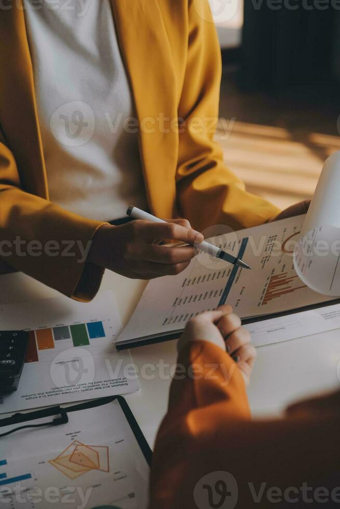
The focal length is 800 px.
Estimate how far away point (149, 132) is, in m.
1.003
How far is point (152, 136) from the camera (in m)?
1.004
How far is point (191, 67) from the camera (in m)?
1.031
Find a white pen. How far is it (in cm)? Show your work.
Position in the image: (200, 246)
Edges: (128, 208), (250, 267)
Span in pixels = √((250 − 128)² + (267 − 208)²) = 136 px
True span ≈ 13.5 cm
Distance from the camera = focal length × true span ÷ span in pixels = 800 × 13.5 ÷ 136 = 79.4 cm
